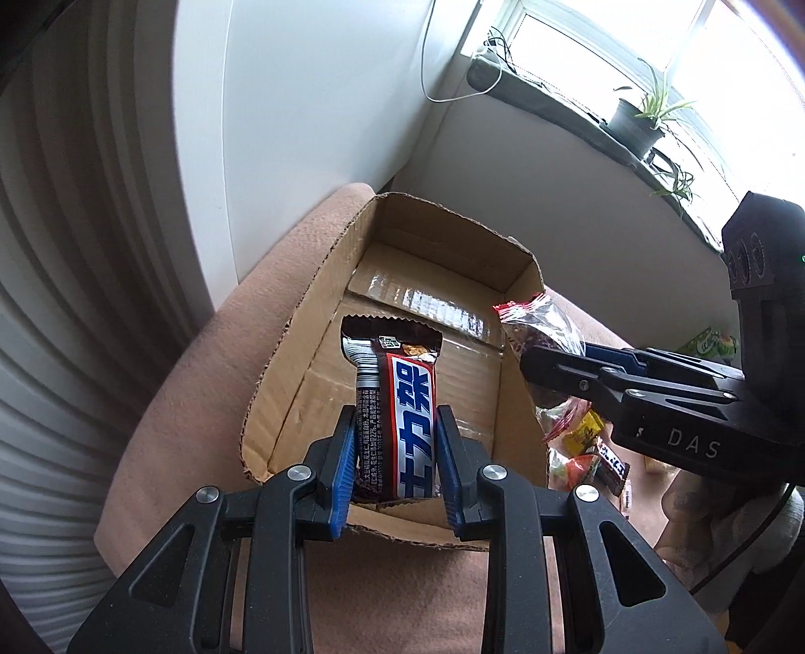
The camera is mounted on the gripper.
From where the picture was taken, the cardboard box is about 30.8 centimetres away.
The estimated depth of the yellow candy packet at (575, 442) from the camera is 24.8 centimetres.
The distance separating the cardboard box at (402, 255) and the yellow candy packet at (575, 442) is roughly 25.4 centimetres.
